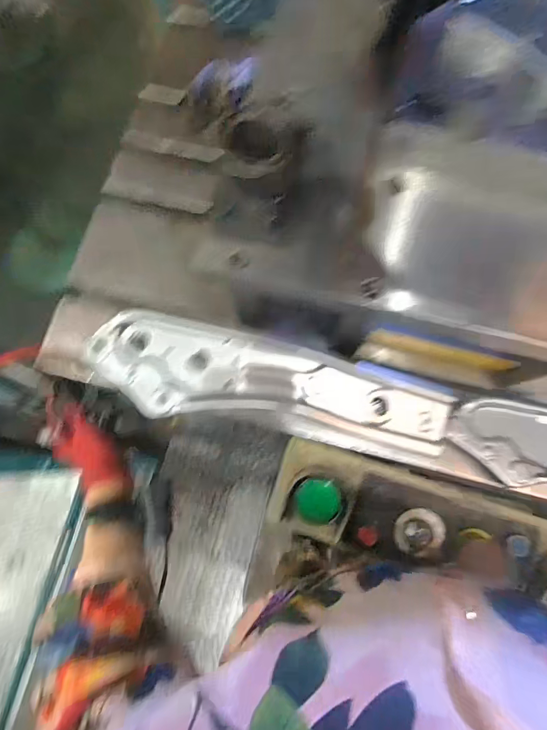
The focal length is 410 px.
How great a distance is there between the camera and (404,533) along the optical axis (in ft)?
1.950

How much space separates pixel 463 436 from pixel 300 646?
39.1 cm

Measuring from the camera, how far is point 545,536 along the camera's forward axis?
591mm

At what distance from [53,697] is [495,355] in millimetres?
572

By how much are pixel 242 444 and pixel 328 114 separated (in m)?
1.117

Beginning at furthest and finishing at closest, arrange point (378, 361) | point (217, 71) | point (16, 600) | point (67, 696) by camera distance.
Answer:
1. point (16, 600)
2. point (217, 71)
3. point (378, 361)
4. point (67, 696)

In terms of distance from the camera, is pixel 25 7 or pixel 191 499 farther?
pixel 25 7

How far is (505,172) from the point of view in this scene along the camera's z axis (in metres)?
0.524

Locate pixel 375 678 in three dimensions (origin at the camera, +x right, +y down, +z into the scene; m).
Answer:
(0.059, 0.181, 0.235)

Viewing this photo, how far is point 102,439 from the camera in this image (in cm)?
50.8

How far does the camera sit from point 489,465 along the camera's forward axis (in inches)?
21.46

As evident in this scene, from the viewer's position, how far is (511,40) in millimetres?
376

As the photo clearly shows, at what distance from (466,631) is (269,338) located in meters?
0.351

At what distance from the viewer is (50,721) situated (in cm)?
31.5

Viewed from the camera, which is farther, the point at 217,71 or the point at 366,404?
the point at 217,71

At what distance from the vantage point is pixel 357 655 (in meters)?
0.250

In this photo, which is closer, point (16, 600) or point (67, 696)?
point (67, 696)

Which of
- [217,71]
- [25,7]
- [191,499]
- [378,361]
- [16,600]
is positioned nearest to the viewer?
[378,361]

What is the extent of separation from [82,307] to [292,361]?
38.4 centimetres

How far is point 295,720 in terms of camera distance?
0.216 metres

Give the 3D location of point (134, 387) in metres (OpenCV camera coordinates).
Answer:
(-0.166, 0.027, 0.486)

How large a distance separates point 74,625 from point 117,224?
55.8 centimetres

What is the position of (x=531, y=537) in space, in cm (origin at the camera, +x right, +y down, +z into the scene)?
(37.2, 24.8, 58.4)
